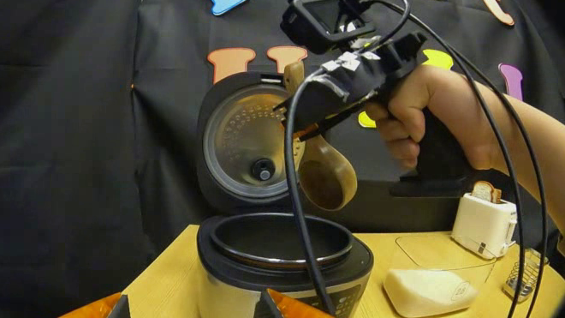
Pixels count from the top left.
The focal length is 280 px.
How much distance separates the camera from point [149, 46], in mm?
778
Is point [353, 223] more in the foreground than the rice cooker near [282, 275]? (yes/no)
no
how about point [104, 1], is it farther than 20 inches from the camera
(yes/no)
yes
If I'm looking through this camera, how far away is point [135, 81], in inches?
30.0
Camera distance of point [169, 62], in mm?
779
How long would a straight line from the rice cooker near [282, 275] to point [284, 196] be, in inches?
8.2
